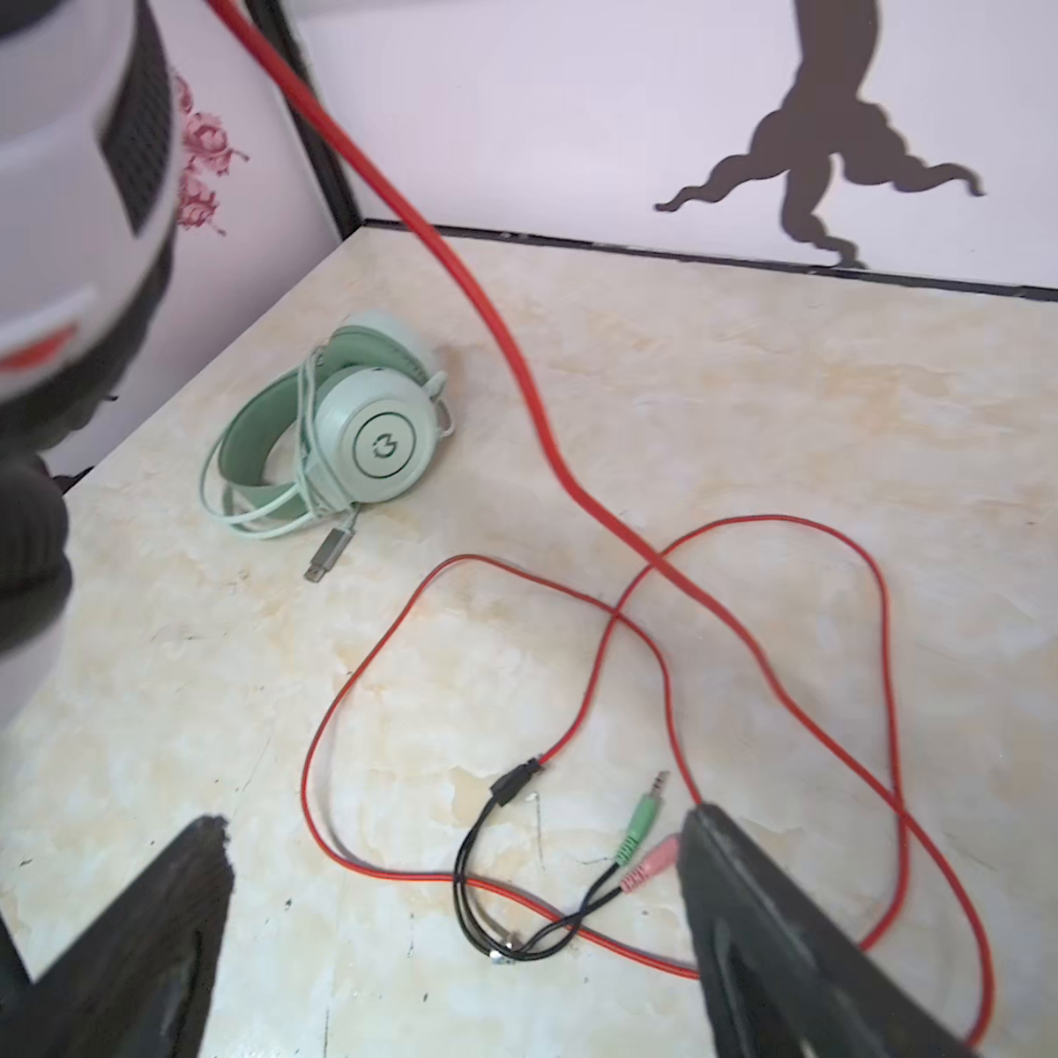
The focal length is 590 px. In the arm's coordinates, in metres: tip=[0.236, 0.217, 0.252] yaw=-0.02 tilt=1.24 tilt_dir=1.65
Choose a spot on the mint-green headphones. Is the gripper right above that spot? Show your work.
Mint-green headphones: at (362, 406)
Where the gripper would land: (598, 1006)
Gap right in the picture: about -0.102 m
Gap up in the picture: about 0.313 m
Picture right, in the arm's axes = (cos(yaw), sin(yaw)) = (cos(-0.02), sin(-0.02)) = (1.000, -0.020)
Picture up, in the arm's axes = (-sin(yaw), cos(yaw)) = (0.020, 1.000)
Move = gap right * picture right + gap up * picture up = -0.102 * (1.000, -0.020) + 0.313 * (0.020, 1.000) = (-0.096, 0.315) m
New position = tip + move = (0.236, 0.217) + (-0.096, 0.315) = (0.140, 0.532) m
Length of the move = sqrt((-0.096)^2 + 0.315^2) = 0.329 m
Lined up (within 0.02 m)? 0.329 >= 0.02, so no
